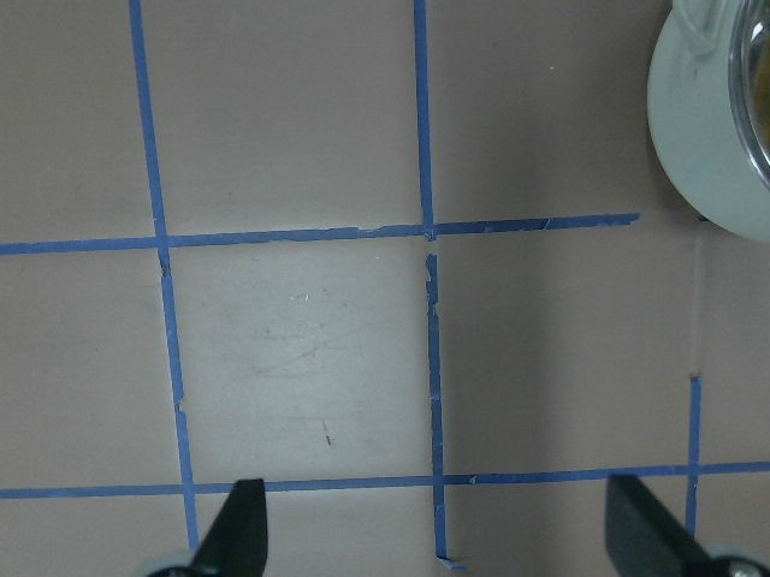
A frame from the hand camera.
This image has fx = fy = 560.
Question: How far forward of the tool tip is the lid seen at (750, 47), along the tool axis? Give it in cm. Number only.
Answer: 20.6

Question: The lid seen at (750, 47) is the target. How far do I shift sideways and vertically to align? Give it in cm. Number only. Use signs: + is left and up.
Answer: [-21.5, 18.9]

